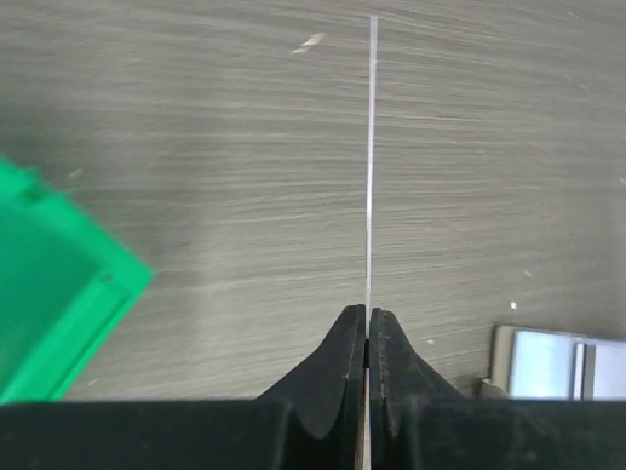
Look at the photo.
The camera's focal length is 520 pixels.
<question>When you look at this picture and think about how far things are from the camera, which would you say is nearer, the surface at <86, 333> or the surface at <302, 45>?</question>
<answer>The surface at <86, 333>.</answer>
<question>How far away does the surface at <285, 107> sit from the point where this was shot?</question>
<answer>33.1 centimetres.</answer>
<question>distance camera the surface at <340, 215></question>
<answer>34.0 centimetres.</answer>
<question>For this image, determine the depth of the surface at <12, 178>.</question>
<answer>20.5 centimetres.</answer>
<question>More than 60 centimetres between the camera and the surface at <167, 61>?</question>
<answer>No.</answer>
